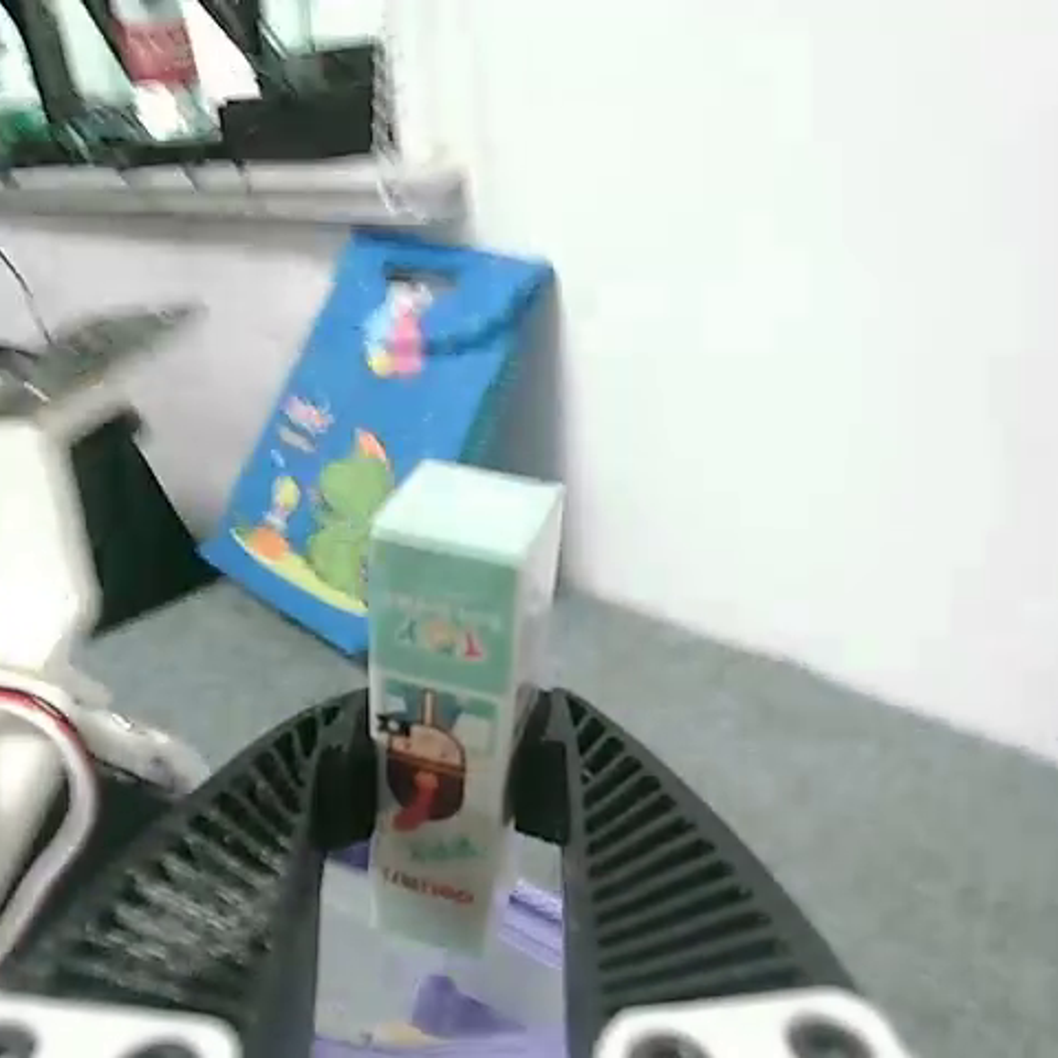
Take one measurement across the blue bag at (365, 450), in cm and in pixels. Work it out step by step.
True span: about 26.1 cm
Opposite edges: (288, 614), (462, 248)
Span in the image = sqrt((462 - 288)^2 + (614 - 248)^2) = 405 px
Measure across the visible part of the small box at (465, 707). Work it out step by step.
True span: about 1.8 cm
Opposite edges: (371, 694), (524, 716)
Span in the image = sqrt((524 - 371)^2 + (716 - 694)^2) = 155 px
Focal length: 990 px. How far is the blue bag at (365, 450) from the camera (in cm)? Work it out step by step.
Distance from the camera = focal length * true span / span in the image = 990 * 26.1 / 405 = 63.8 cm
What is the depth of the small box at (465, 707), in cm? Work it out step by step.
Distance from the camera = focal length * true span / span in the image = 990 * 1.8 / 155 = 11.5 cm
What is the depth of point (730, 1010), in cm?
7.6
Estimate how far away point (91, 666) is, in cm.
62.9
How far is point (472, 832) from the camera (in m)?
0.125
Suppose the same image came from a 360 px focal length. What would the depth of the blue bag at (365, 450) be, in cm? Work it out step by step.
Distance from the camera = focal length * true span / span in the image = 360 * 26.1 / 405 = 23.2 cm
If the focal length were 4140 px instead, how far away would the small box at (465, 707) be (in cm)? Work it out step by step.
Distance from the camera = focal length * true span / span in the image = 4140 * 1.8 / 155 = 48.1 cm
